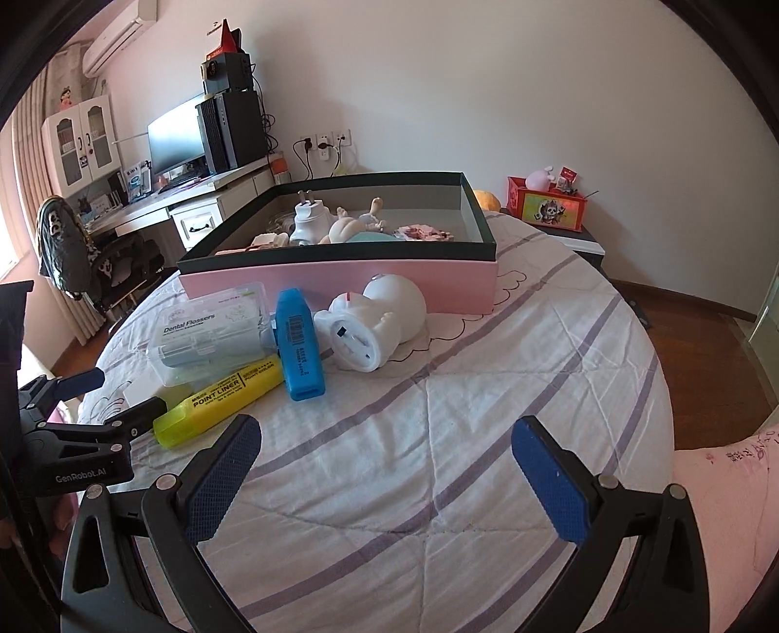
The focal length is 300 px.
Which side of the frame, right or left, would you cut away to lose the yellow highlighter at [219, 397] while keeping the white figurine at [375, 326]?
left
Which side of the white figurine at [375, 326] needs a block so the yellow highlighter at [219, 397] can't slide sideways into it, right or left, from the camera's view?
left
Would the NumPy slice img[:, :img.shape[1] // 2] include the part of the red box at [548, 207]?
no
